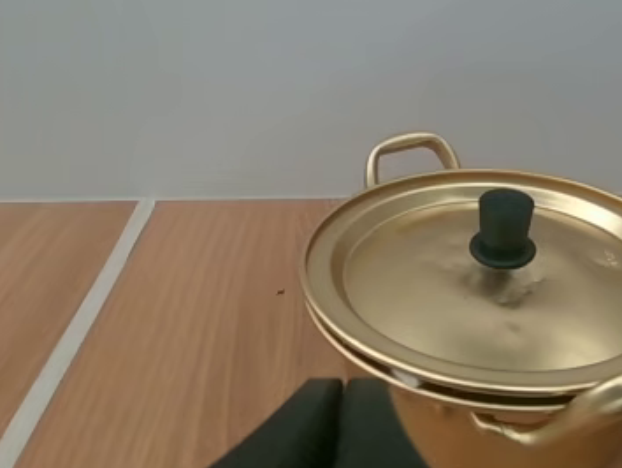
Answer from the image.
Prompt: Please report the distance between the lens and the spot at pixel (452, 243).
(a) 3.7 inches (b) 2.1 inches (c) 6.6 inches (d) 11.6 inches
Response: d

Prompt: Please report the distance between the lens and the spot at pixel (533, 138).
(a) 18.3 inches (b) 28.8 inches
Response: a

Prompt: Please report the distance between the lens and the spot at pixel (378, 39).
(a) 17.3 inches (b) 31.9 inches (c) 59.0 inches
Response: a

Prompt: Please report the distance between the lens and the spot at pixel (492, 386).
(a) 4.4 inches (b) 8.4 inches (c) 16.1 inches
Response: b

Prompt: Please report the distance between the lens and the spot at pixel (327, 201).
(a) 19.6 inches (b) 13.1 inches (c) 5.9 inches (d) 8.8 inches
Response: a

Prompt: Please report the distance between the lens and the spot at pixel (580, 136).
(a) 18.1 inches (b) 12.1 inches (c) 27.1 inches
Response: a

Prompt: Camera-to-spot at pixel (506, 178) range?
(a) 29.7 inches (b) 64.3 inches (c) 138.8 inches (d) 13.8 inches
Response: d

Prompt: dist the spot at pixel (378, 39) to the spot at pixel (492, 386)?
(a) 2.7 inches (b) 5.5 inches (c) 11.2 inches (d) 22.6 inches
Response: c

